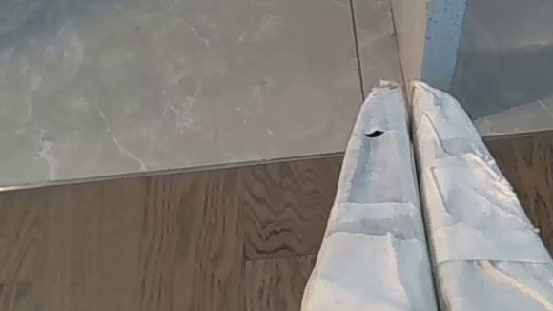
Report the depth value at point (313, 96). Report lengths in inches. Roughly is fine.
Roughly 35 in.

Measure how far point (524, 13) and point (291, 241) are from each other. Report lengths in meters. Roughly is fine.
Estimated: 0.50 m.

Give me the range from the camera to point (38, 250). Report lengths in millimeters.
The depth is 822 mm.

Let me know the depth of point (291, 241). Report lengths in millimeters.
Around 782 mm.

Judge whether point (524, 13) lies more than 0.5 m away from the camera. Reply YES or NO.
YES

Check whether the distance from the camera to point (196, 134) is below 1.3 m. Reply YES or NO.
YES

